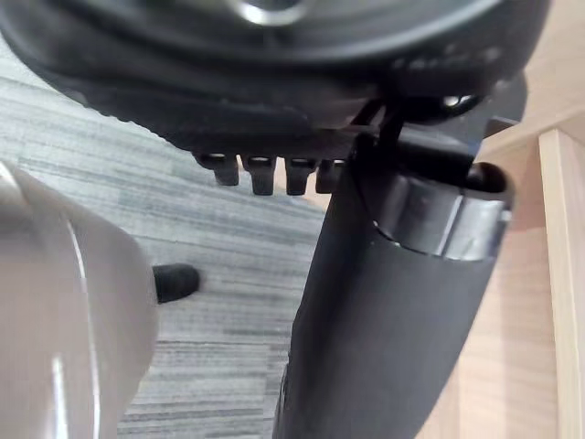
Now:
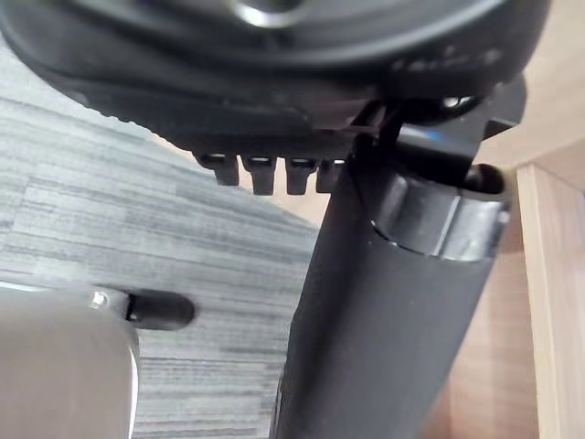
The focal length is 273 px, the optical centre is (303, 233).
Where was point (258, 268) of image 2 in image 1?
[259, 250]
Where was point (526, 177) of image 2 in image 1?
[549, 144]
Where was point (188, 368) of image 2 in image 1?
[191, 350]
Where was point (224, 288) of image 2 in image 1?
[225, 270]
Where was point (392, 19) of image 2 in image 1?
on the gripper
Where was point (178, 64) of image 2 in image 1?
on the gripper
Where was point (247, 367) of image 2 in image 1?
[250, 349]
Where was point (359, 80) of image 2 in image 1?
on the gripper
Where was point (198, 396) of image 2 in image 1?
[202, 378]
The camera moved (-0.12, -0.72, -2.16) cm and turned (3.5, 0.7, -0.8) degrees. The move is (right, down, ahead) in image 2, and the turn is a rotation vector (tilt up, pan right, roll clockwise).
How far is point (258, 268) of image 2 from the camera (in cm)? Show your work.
Match in image 1: (259, 250)
Lens distortion: small
Without the rotation = (259, 250) rotated by (-3.5, -0.7, 0.8) degrees = (255, 266)
Disparity in x = 255 - 258 = -3 px, too small to triangulate
Depth ≈ 61.6 cm
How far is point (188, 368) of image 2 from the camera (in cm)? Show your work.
Match in image 1: (191, 350)
Lens distortion: small
Without the rotation = (191, 350) rotated by (-3.5, -0.7, 0.8) degrees = (182, 369)
Disparity in x = 182 - 188 = -6 px, too small to triangulate
Depth ≈ 52.3 cm
